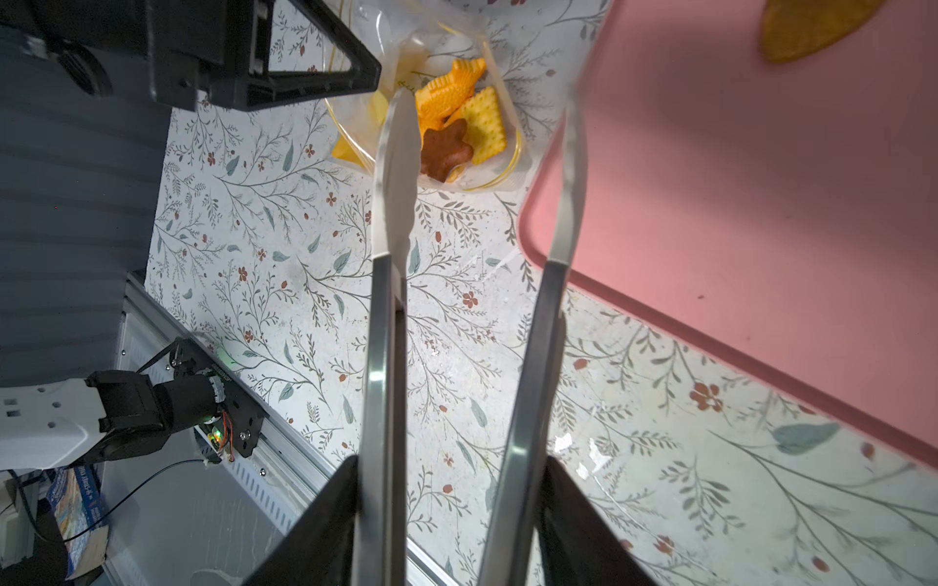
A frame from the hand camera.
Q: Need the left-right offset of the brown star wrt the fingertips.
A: I'd say 0.3 inches to the left.
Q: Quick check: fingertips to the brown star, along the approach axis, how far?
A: Estimated 8.0 inches.
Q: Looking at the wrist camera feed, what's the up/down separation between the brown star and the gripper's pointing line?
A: That's 2.5 inches up, gripper frame.
